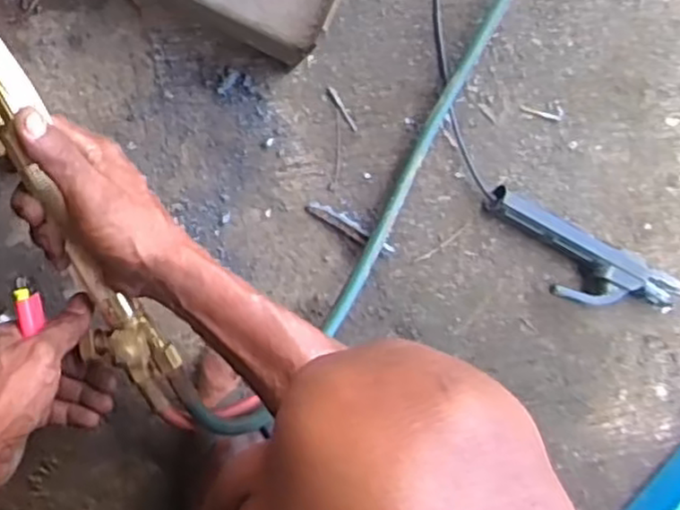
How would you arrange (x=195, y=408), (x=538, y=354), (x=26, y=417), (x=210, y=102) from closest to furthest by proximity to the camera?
1. (x=26, y=417)
2. (x=195, y=408)
3. (x=210, y=102)
4. (x=538, y=354)

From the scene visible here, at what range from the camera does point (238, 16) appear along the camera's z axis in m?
0.495

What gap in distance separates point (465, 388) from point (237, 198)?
381 mm

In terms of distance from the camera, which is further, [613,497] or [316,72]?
[613,497]

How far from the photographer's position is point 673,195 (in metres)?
0.679

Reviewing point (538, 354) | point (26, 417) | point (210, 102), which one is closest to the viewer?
point (26, 417)

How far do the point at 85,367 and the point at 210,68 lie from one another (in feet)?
0.858

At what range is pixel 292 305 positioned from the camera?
2.028 ft

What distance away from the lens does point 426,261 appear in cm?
63.2

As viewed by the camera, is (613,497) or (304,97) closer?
(304,97)

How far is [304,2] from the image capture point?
502 mm

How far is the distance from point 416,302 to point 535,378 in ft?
0.419

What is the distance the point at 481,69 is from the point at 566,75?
79mm

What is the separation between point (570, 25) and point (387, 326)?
31.4 centimetres

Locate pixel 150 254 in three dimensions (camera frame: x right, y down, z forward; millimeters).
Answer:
(-115, -1, 424)

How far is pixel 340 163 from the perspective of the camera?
2.004 feet

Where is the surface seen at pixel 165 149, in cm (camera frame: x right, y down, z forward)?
(-14.8, -8.9, 58.3)

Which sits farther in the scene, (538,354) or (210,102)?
(538,354)

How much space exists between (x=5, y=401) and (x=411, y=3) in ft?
1.479

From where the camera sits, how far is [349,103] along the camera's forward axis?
610 millimetres

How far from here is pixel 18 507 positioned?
0.592 m

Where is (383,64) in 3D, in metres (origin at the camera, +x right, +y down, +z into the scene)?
(0.037, -0.166, 0.615)

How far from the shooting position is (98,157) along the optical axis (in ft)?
1.407
